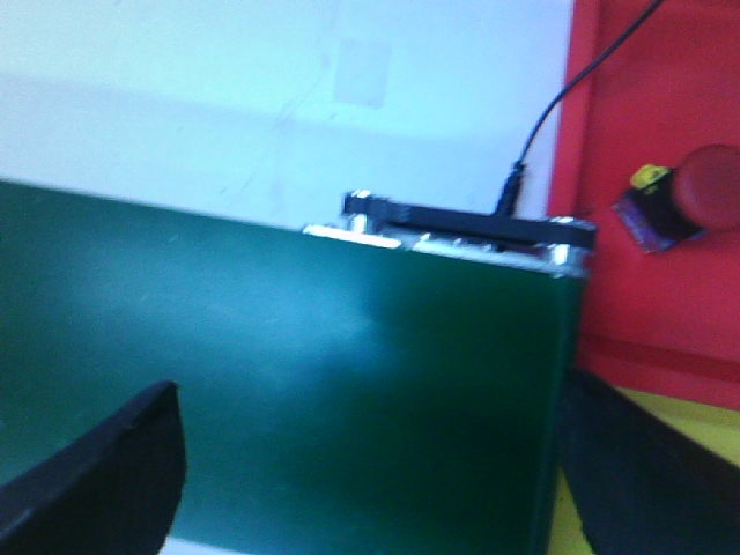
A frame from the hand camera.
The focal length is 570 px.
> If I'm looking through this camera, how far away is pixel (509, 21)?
approx. 13.1 in
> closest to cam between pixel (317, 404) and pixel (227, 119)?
pixel (317, 404)
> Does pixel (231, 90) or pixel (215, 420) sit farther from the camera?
pixel (231, 90)
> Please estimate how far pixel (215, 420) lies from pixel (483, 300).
approx. 5.1 in
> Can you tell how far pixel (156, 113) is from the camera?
approx. 13.3 in
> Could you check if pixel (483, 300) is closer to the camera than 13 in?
yes
